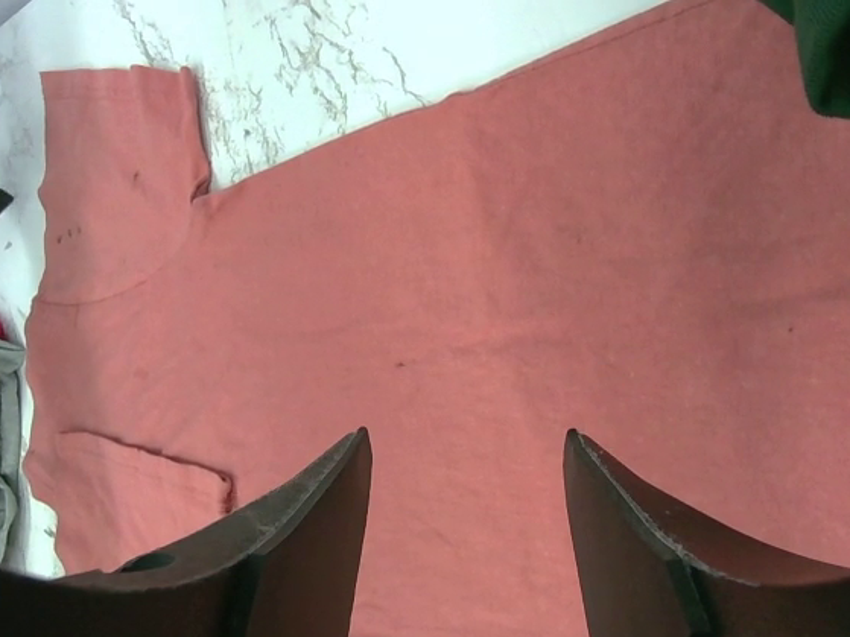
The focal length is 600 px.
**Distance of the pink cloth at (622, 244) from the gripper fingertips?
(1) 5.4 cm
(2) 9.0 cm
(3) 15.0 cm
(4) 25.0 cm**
(3)

